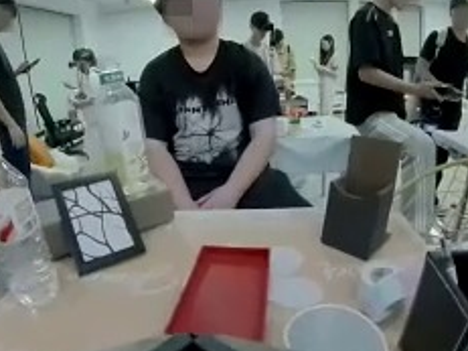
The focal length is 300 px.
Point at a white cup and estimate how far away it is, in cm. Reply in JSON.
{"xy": [339, 339], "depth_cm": 21.2}
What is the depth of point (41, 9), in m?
3.90
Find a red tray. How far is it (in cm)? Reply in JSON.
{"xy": [223, 291], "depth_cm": 36.8}
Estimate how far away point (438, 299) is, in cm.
19.3
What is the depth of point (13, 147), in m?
1.66
